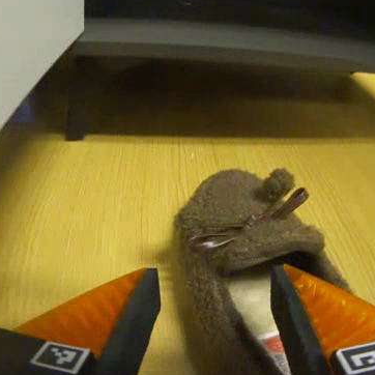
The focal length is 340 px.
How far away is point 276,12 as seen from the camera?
0.393 m

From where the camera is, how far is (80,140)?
13.24 inches

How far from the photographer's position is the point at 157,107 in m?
0.398

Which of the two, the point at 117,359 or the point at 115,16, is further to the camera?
the point at 115,16

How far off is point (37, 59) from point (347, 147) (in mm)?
341

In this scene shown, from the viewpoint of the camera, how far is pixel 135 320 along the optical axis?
0.112 metres

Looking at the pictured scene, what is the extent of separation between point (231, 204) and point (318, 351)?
6.18 inches

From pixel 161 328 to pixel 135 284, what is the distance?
8.2 centimetres

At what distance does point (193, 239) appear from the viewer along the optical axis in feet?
0.695

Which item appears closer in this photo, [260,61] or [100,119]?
[260,61]

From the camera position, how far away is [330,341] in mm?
88

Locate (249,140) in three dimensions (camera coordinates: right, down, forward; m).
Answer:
(0.069, -0.059, 0.360)

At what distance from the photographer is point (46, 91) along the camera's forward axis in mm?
411

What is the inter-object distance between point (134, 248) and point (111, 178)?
3.40 inches

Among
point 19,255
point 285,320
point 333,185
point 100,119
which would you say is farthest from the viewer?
point 100,119

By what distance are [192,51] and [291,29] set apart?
15.4 centimetres

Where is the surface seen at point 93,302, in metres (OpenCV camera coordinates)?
(-0.037, 0.053, 0.122)

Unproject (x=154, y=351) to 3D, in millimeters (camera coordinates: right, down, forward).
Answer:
(-22, 119, 185)

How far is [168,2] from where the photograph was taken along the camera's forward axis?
0.376m

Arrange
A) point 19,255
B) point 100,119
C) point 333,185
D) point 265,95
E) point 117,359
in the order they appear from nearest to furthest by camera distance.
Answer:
point 117,359, point 19,255, point 333,185, point 100,119, point 265,95

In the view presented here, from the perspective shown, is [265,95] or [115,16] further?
[265,95]

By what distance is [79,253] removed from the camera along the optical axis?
0.778 ft

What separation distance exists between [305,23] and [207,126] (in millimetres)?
203
